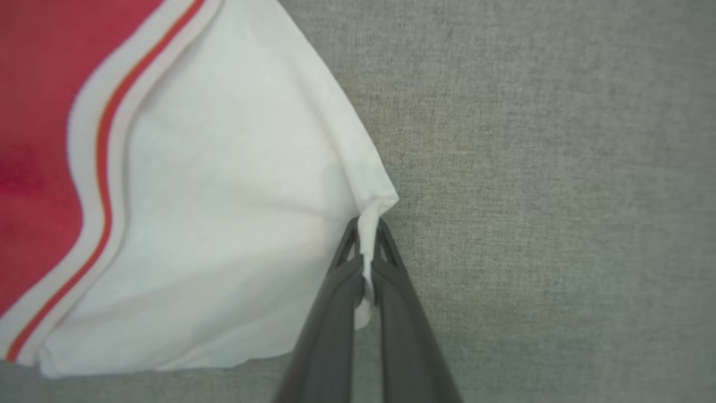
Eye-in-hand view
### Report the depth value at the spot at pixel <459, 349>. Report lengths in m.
The spot at pixel <459, 349> sits 0.104m from the camera.

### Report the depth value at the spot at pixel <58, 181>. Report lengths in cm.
Seen from the camera, the spot at pixel <58, 181> lies at a depth of 8.9cm.

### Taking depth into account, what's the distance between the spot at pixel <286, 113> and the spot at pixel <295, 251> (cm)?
As the crow flies, the spot at pixel <286, 113> to the spot at pixel <295, 251> is 4.6cm.

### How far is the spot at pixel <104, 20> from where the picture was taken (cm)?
The spot at pixel <104, 20> sits 8.5cm from the camera.

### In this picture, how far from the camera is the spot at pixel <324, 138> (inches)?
The depth of the spot at pixel <324, 138> is 3.6in.

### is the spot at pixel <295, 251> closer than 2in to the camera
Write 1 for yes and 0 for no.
0

